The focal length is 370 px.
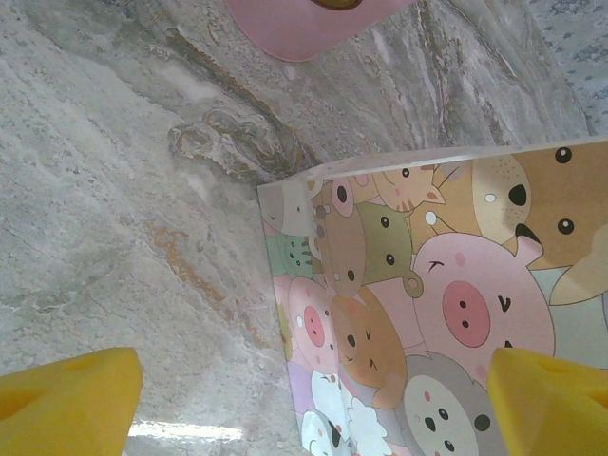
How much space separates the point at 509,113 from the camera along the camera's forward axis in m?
0.51

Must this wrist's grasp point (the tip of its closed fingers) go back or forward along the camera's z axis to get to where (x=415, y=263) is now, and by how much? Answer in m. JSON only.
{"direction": "forward", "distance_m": 0.070}

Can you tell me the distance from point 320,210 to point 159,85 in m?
0.12

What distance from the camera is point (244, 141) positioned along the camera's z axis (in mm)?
259

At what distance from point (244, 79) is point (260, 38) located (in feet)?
0.10

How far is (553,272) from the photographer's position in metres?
0.12

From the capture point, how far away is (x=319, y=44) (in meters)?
0.25

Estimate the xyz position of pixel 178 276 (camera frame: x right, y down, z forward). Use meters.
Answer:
(-0.081, 0.030, 0.232)

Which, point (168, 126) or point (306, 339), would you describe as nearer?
point (168, 126)

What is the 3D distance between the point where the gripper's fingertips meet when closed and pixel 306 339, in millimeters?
163

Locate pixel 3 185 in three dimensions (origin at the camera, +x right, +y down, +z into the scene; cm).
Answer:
(-14.8, -2.1, 17.9)

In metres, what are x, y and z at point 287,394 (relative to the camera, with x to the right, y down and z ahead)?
(-0.016, 0.127, 0.285)

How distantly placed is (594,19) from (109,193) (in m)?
0.71

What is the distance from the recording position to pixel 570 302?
0.382 ft

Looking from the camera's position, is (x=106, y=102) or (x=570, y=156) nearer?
(x=570, y=156)

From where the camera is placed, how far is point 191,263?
9.34 inches

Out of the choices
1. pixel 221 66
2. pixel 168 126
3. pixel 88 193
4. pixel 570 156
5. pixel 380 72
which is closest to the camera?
pixel 570 156

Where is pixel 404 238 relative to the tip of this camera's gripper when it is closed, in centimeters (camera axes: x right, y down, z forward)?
(4.1, -3.0, 7.3)

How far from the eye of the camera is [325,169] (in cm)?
22.5

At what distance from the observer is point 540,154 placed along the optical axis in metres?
0.12

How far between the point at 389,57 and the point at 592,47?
0.48 meters

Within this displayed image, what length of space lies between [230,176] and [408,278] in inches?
5.59

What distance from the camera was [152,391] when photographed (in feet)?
0.73

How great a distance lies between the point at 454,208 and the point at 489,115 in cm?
39.6

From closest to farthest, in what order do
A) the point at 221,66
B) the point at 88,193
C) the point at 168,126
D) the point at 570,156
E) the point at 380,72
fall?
1. the point at 570,156
2. the point at 88,193
3. the point at 168,126
4. the point at 221,66
5. the point at 380,72

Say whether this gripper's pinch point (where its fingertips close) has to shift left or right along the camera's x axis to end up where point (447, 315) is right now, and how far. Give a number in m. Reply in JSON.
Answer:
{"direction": "right", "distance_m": 0.056}
